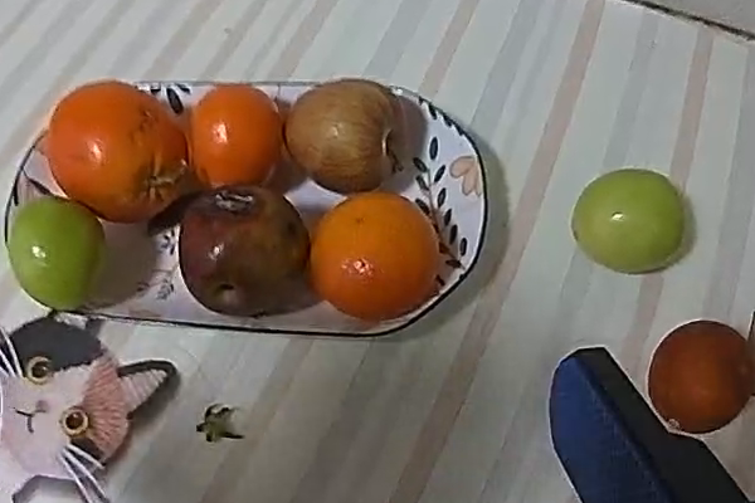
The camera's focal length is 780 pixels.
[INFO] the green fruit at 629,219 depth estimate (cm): 36.4
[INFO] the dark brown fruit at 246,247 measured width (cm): 6.4
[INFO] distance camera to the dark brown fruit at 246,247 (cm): 36.7
